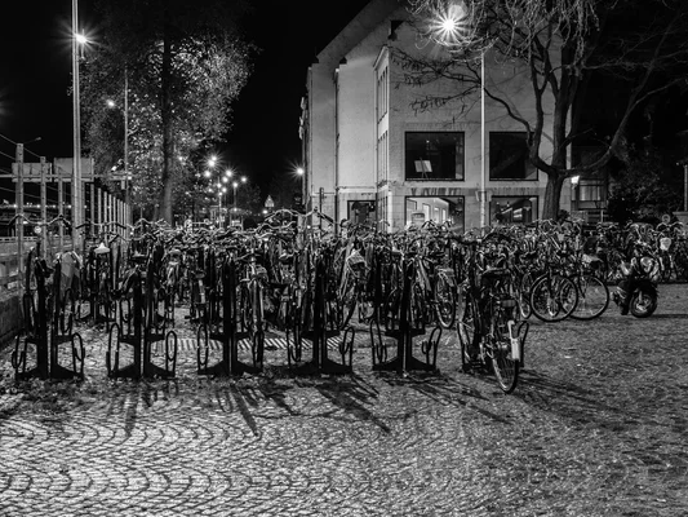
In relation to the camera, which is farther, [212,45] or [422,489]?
[212,45]

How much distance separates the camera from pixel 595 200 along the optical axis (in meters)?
73.3

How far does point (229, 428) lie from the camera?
7.39 metres

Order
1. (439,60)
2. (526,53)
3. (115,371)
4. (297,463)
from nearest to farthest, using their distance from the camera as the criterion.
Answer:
(297,463) → (115,371) → (526,53) → (439,60)

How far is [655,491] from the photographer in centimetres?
566

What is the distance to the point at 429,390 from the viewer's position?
9028mm

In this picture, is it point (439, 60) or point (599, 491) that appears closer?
point (599, 491)

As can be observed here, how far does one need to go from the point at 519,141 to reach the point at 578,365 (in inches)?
1264

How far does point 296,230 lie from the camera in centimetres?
1577

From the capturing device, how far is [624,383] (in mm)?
9484

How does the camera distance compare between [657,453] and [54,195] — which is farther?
[54,195]

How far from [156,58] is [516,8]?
34866 mm

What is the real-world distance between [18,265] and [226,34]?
101 ft

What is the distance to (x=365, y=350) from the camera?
39.3ft

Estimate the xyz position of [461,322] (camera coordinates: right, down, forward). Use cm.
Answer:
(117, 64, 1011)

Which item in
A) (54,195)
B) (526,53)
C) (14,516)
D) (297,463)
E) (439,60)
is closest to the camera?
(14,516)

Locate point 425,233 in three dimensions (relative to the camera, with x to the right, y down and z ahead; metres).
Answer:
(1.42, -0.44, 17.77)

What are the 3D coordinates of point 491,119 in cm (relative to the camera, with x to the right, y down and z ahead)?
(607, -573, 4197)

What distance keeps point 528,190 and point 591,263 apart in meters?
26.4

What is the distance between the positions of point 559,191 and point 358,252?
778 inches

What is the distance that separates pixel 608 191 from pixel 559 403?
216ft

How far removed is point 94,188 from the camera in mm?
25645

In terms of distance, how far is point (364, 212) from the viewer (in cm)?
4858
